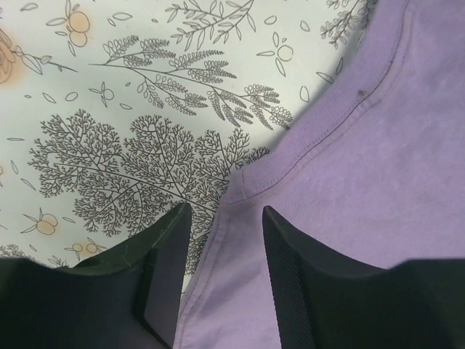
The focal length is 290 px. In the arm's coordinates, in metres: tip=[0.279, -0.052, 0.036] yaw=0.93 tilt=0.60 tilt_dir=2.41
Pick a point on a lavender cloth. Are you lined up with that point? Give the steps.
Lavender cloth: pixel (365, 174)
Going straight down, the gripper lands at: (222, 196)
Error right in the picture ≈ 0.086 m
Error up in the picture ≈ 0.015 m
Picture right, in the arm's axes = (cos(yaw), sin(yaw)) = (cos(0.93), sin(0.93)) = (0.598, 0.802)
Picture up, in the arm's axes = (-sin(yaw), cos(yaw)) = (-0.802, 0.598)
Move = error right × picture right + error up × picture up = 0.086 × (0.598, 0.802) + 0.015 × (-0.802, 0.598) = (0.039, 0.078) m
New position = tip + move = (0.279, -0.052) + (0.039, 0.078) = (0.318, 0.026) m
Length of the move = √(0.039² + 0.078²) = 0.087 m
Lined up (within 0.02 m)? 0.087 ≥ 0.02, so no
